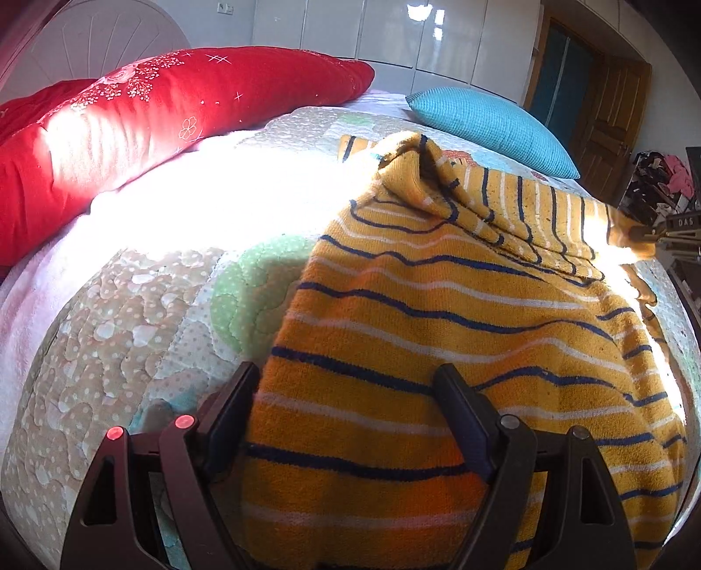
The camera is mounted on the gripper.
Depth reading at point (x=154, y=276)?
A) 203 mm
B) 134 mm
B

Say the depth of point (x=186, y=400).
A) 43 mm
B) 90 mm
B

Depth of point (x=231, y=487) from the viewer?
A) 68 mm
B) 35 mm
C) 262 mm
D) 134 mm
A

